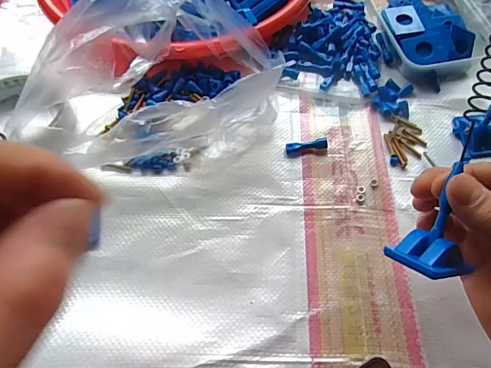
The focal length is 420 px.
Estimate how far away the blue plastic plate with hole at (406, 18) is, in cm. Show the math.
Endpoints: (384, 10), (424, 31)
Physical size ≈ 4.7 cm
Apparent size = √((424 - 384)² + (31 - 10)²) = 45 px
Distance = focal length × physical size / apparent size = 420 × 4.7 / 45 = 43.9 cm
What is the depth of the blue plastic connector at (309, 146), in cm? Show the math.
Endpoints: (285, 151), (328, 144)
Physical size ≈ 3.9 cm
Apparent size = √((328 - 285)² + (151 - 144)²) = 44 px
Distance = focal length × physical size / apparent size = 420 × 3.9 / 44 = 37.2 cm
